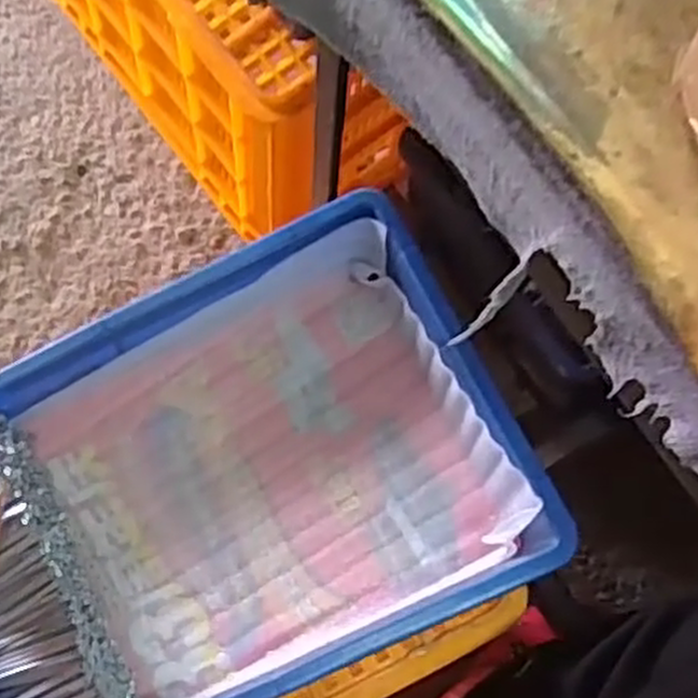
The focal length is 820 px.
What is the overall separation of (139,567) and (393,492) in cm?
19.8

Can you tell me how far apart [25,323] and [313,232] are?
465 mm

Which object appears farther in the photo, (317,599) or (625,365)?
(317,599)

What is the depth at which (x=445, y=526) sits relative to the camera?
2.018ft

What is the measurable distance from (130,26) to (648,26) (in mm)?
586

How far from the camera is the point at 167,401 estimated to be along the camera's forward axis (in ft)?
2.044

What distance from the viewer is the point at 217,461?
2.008 feet

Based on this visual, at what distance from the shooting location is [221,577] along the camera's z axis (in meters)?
0.580

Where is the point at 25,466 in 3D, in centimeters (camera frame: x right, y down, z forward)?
(-23.7, 8.4, 56.3)

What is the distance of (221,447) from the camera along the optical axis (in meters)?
0.615

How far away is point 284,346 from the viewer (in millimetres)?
647

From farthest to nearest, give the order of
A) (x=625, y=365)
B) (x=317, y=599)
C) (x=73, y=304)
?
(x=73, y=304) → (x=317, y=599) → (x=625, y=365)

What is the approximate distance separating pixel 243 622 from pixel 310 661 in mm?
74

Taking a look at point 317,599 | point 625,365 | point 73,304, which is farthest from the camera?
point 73,304

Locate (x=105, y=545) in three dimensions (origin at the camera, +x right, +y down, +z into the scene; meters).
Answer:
(-0.184, 0.148, 0.586)

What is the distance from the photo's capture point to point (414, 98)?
0.442 m

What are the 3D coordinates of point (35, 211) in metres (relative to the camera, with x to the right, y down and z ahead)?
(-0.369, -0.161, 0.948)

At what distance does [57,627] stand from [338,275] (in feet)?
1.101

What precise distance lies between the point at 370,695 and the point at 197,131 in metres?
0.594

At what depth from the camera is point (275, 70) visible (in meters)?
0.723

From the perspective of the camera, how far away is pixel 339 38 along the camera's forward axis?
17.96 inches
